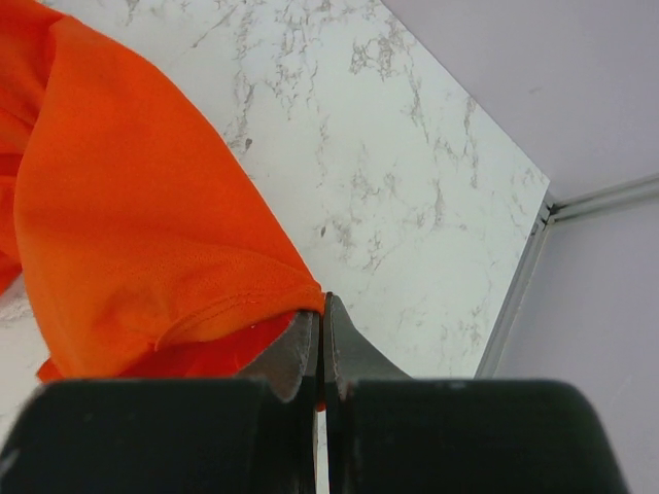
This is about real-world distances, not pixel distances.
The distance separating point (518, 41) and point (377, 291) is roughly 38 centimetres.
Looking at point (368, 374) and point (657, 147), the camera sits closer to point (368, 374).
The picture puts point (611, 247) at a depth of 58 centimetres.
From where the picture was taken, point (304, 212) is about 46 centimetres away.
By my estimate, point (377, 291) is 48 centimetres from the camera.
The range from the camera to point (374, 186) is 51 centimetres.
As the crow flies, point (611, 247) to point (304, 212) is 45 centimetres.
